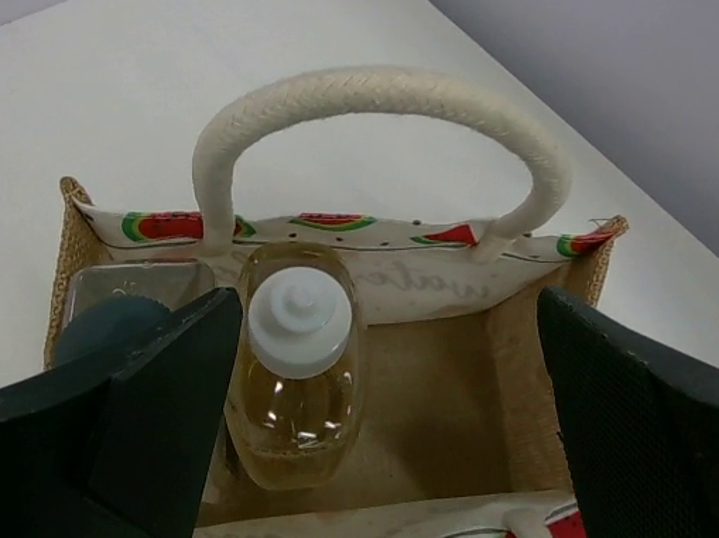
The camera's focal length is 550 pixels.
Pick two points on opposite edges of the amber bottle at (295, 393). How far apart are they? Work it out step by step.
Actual size ≈ 8.8 cm
Edge pixels: (290, 489), (303, 245)
Size in the image = √((303 − 290)² + (489 − 245)²) = 244 px
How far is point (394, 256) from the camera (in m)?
0.237
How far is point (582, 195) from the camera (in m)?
0.430
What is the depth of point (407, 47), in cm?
46.9
